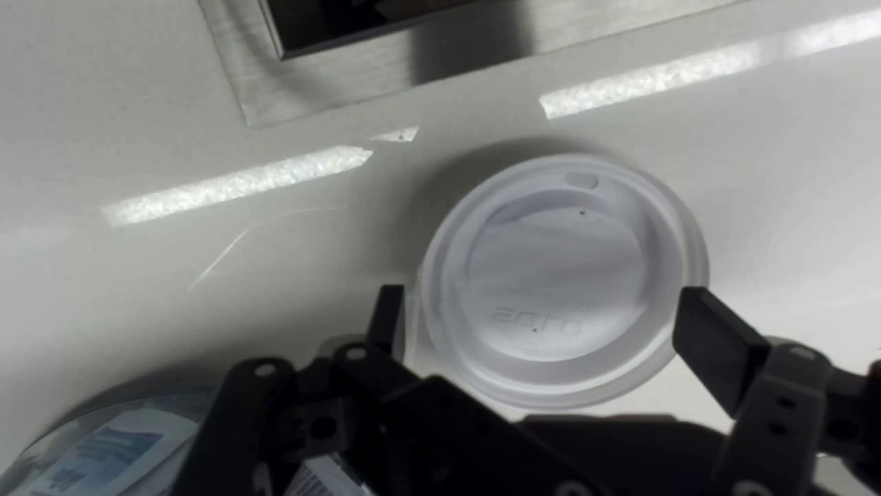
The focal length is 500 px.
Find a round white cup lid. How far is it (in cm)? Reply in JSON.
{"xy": [564, 275], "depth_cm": 16.4}
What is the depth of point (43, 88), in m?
0.153
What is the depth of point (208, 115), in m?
0.156
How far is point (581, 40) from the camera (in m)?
0.147
